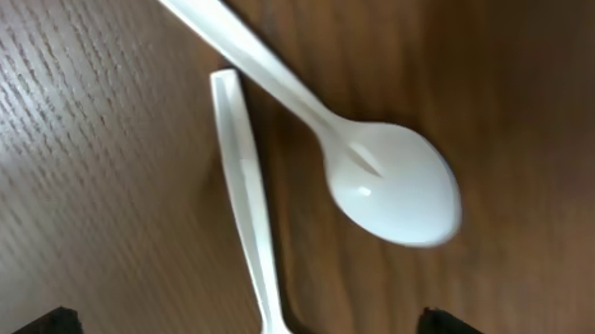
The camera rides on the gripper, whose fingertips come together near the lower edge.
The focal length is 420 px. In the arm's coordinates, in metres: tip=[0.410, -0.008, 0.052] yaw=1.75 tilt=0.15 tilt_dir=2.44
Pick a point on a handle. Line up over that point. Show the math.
Handle: at (239, 158)
Going straight down, the gripper lands at: (222, 219)
Error right in the picture ≈ 0.006 m
Error up in the picture ≈ 0.023 m
Picture right, in the arm's axes = (cos(yaw), sin(yaw)) = (cos(1.75), sin(1.75)) = (-0.178, 0.984)
Picture up, in the arm's axes = (-sin(yaw), cos(yaw)) = (-0.984, -0.178)
Move = error right × picture right + error up × picture up = 0.006 × (-0.178, 0.984) + 0.023 × (-0.984, -0.178) = (-0.024, 0.002) m
Target = tip + move = (0.410, -0.008) + (-0.024, 0.002) = (0.386, -0.006) m
Distance to move = √((-0.024)² + 0.002²) = 0.024 m
Lined up before the move (within 0.02 m)? 0.024 ≥ 0.02, so no
